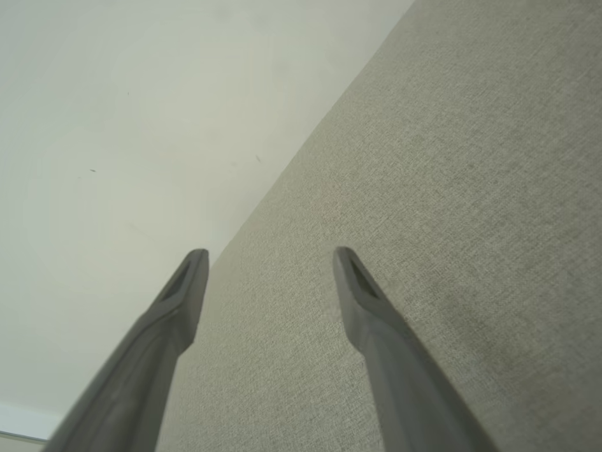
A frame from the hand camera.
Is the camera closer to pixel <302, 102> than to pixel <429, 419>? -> no
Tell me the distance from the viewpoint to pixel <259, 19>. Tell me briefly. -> Close to 49.2 cm.
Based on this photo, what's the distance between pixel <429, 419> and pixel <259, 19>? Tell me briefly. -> About 56.7 cm, straight-line.
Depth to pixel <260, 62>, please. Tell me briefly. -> Pixel <260, 62> sits about 52.2 cm away.
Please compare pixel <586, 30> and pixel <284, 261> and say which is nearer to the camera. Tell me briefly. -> That would be pixel <586, 30>.
